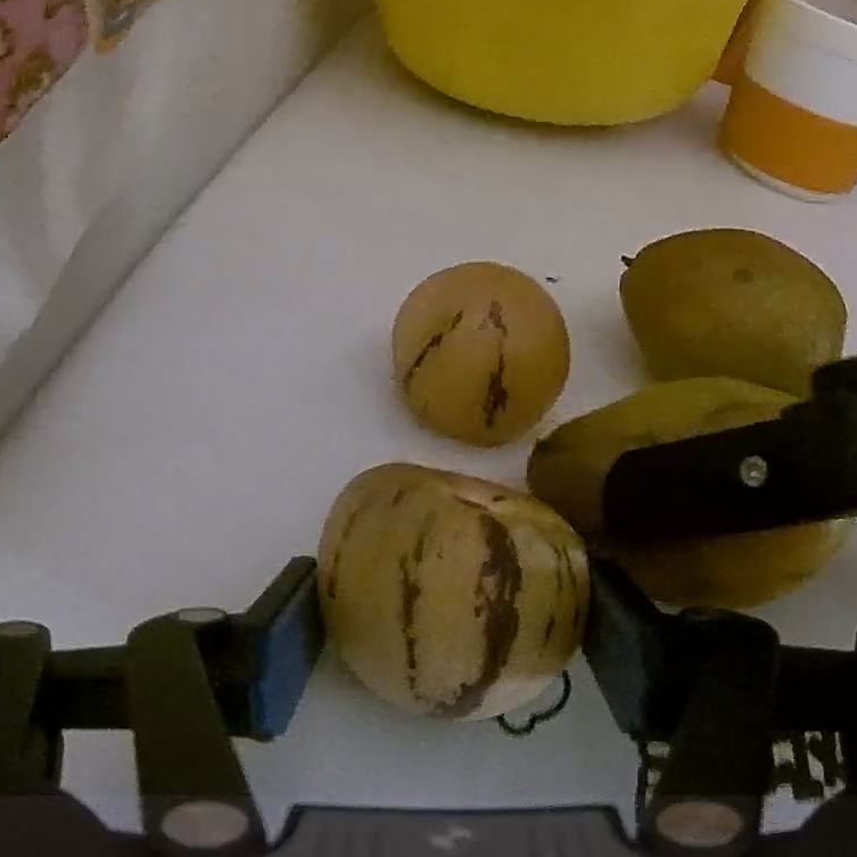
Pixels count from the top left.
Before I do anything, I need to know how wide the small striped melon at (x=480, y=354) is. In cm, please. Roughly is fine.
Close to 4 cm.

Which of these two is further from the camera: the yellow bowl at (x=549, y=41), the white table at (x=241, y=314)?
The yellow bowl is the more distant one.

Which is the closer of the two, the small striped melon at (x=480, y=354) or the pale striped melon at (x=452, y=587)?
That's the pale striped melon.

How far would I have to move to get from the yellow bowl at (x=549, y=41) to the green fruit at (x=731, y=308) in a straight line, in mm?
approx 157 mm

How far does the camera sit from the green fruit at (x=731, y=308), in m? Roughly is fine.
About 0.21 m from the camera.

